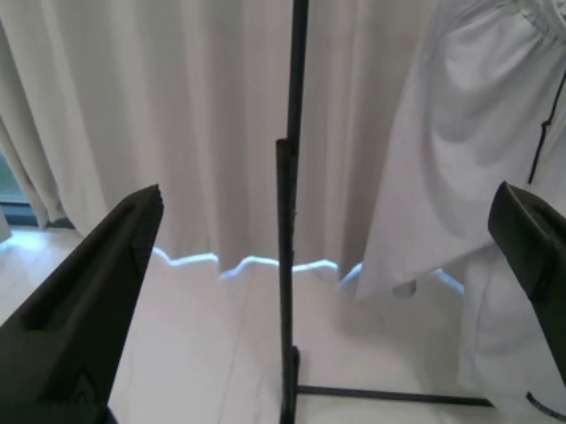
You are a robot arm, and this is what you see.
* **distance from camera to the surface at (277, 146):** 0.68 m.
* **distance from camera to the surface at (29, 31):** 1.22 m.
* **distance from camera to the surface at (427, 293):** 1.45 m.
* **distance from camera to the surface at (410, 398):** 1.11 m.
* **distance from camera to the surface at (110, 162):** 1.40 m.
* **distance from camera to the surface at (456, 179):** 0.76 m.
